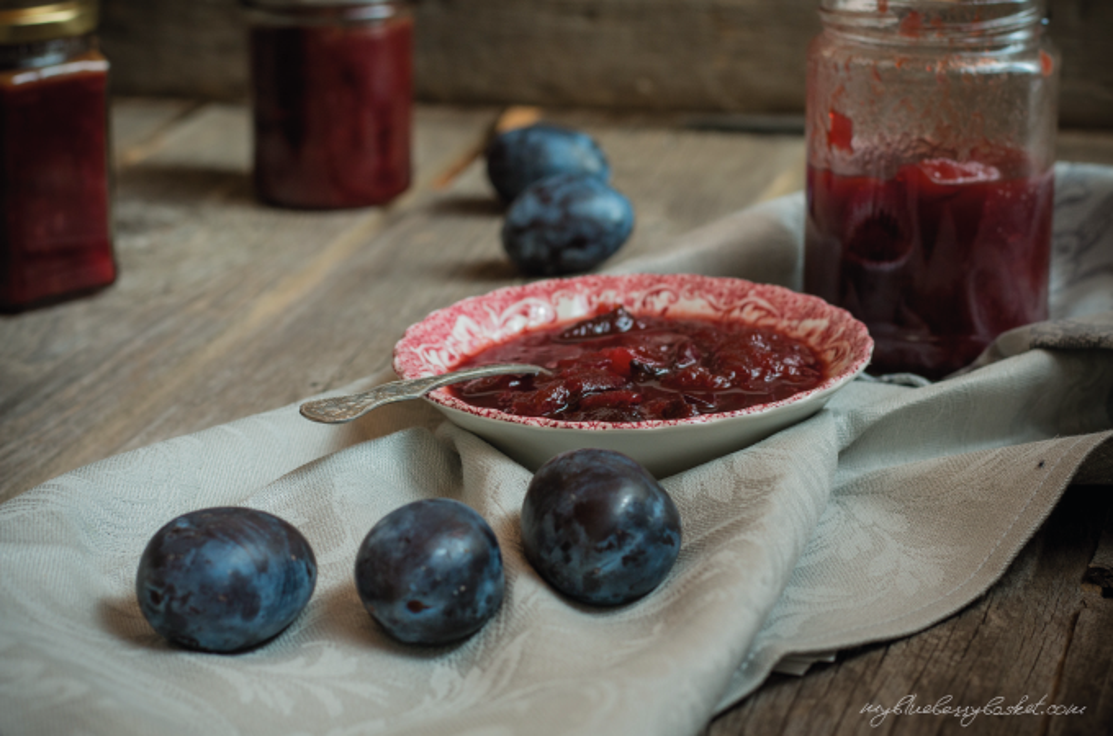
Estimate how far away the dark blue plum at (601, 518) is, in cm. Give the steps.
Edge pixels: (520, 527), (681, 527)
Real size across the view ≈ 4.7 cm
Apparent size = 681 − 520 = 161 px
Focal length ≈ 2490 px
Depth = focal length × real size ÷ apparent size = 2490 × 4.7 ÷ 161 = 72.7 cm
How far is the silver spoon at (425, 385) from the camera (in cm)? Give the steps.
Edge pixels: (303, 416), (532, 364)
Real size across the view ≈ 7.4 cm
Apparent size = √((532 − 303)² + (416 − 364)²) = 235 px
Depth = focal length × real size ÷ apparent size = 2490 × 7.4 ÷ 235 = 78.4 cm
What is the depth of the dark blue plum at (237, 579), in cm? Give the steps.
Edge pixels: (135, 577), (317, 577)
Real size across the view ≈ 5.2 cm
Apparent size = 317 − 135 = 182 px
Depth = focal length × real size ÷ apparent size = 2490 × 5.2 ÷ 182 = 71.1 cm
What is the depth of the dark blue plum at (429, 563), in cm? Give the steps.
Edge pixels: (354, 571), (503, 571)
Real size across the view ≈ 4.3 cm
Apparent size = 503 − 354 = 149 px
Depth = focal length × real size ÷ apparent size = 2490 × 4.3 ÷ 149 = 71.9 cm
